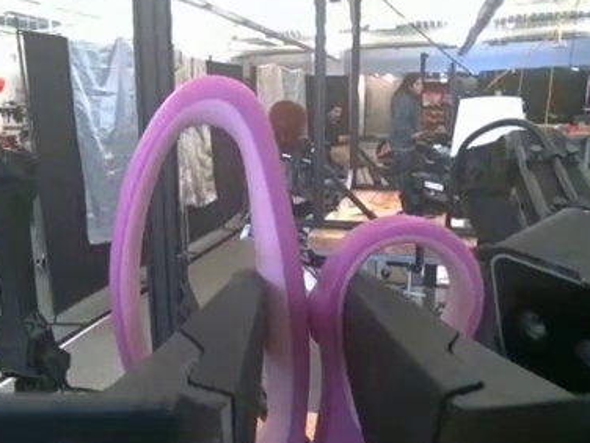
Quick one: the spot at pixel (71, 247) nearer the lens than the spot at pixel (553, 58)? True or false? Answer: true
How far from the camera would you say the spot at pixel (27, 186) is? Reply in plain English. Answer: Approximately 0.65 m.
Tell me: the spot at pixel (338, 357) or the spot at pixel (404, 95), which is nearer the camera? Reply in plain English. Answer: I'd say the spot at pixel (338, 357).
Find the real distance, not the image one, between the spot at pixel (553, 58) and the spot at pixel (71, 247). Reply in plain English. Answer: Estimated: 4.70 m.
